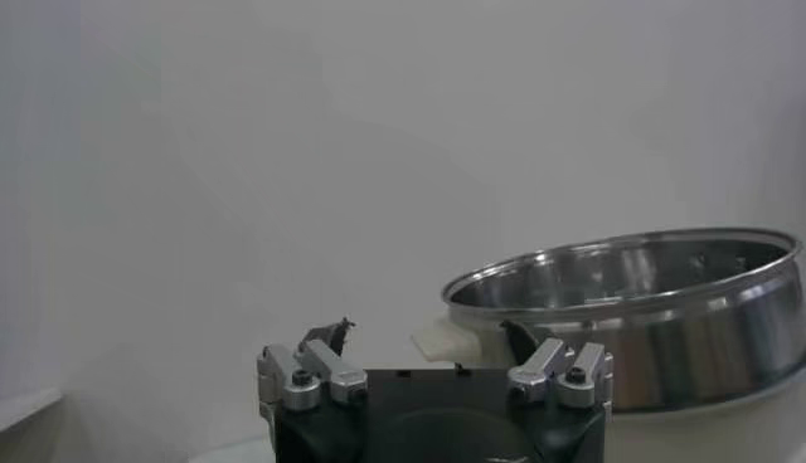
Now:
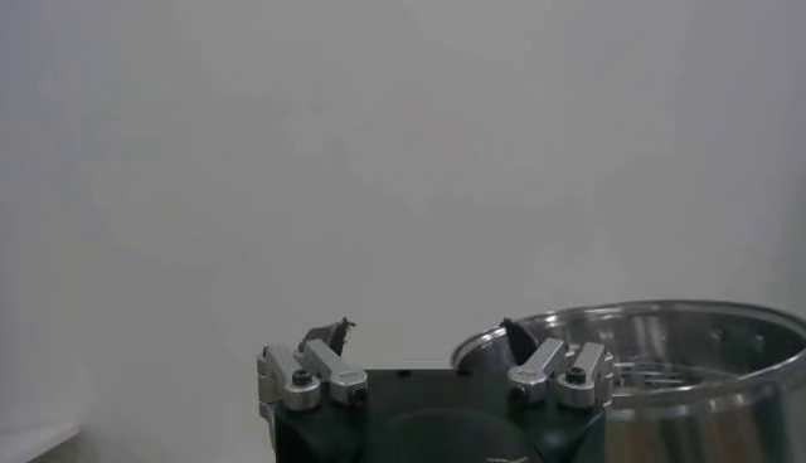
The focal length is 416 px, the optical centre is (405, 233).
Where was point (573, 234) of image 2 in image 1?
[558, 180]
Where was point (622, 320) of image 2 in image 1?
[610, 255]
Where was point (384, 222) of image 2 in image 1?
[368, 173]
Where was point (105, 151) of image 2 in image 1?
[69, 106]
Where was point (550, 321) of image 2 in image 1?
[540, 259]
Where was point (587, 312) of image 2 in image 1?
[575, 249]
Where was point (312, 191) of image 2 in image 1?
[293, 143]
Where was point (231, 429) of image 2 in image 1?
[221, 387]
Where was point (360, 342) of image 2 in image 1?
[348, 296]
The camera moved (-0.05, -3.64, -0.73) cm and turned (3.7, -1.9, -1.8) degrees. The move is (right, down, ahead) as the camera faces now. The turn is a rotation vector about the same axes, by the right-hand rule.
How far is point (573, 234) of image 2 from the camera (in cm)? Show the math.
Same point in image 1: (558, 180)
Lens distortion: small
With the camera's turn undone = (558, 180) rotated by (-3.7, 1.9, 1.8) degrees = (574, 212)
Shift in y = 212 - 234 = -22 px
Pixels from centre = 212 - 233 = -21 px
Depth = (focal length * move down - pixels from centre * move ahead) / shift = (416 * (-3.64) - (-21) * (-0.73)) / (-22) = (-1514.24 - 15.33) / (-22) = -1529.57 / (-22) = 69.5 cm
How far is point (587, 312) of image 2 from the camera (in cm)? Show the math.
Same point in image 1: (575, 249)
Lens distortion: small
With the camera's turn undone = (575, 249) rotated by (-3.7, 1.9, 1.8) degrees = (591, 282)
Shift in y = 282 - 312 = -30 px
Pixels from centre = 282 - 233 = 49 px
Depth = (focal length * move down - pixels from centre * move ahead) / shift = (416 * (-3.64) - 49 * (-0.73)) / (-30) = (-1514.24 - (-35.77)) / (-30) = -1478.47 / (-30) = 49.3 cm
